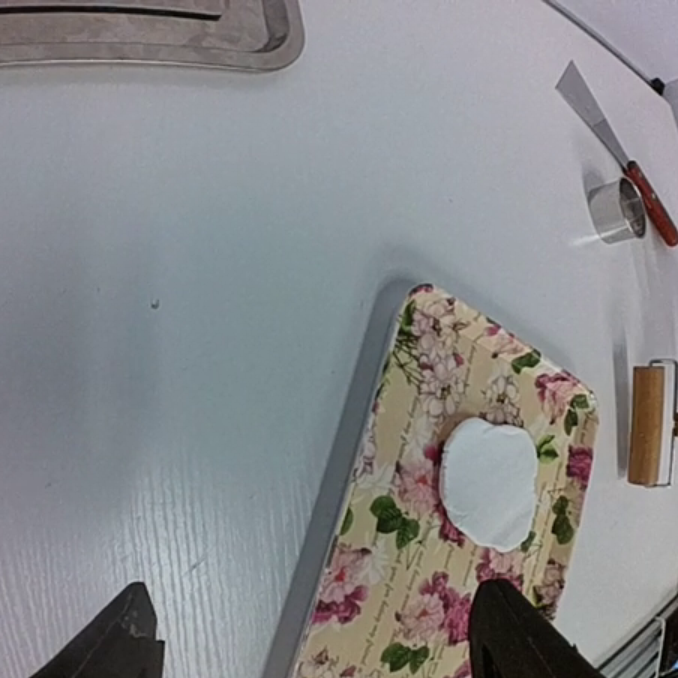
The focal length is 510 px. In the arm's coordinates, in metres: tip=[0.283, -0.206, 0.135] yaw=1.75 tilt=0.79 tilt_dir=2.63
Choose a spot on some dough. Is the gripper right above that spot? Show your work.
Dough: pixel (488, 473)
Going straight down, the gripper lands at: (154, 507)
Error right in the image ≈ 0.191 m
Error up in the image ≈ 0.004 m
Image right, in the arm's axes = (cos(yaw), sin(yaw)) = (cos(1.75), sin(1.75)) = (-0.178, 0.984)
Image up, in the arm's axes = (-sin(yaw), cos(yaw)) = (-0.984, -0.178)
Move = error right × image right + error up × image up = 0.191 × (-0.178, 0.984) + 0.004 × (-0.984, -0.178) = (-0.038, 0.187) m
Target = tip + move = (0.283, -0.206) + (-0.038, 0.187) = (0.245, -0.019) m
Length of the move = √((-0.038)² + 0.187²) = 0.191 m
Lined up (within 0.02 m)? 0.191 ≥ 0.02, so no
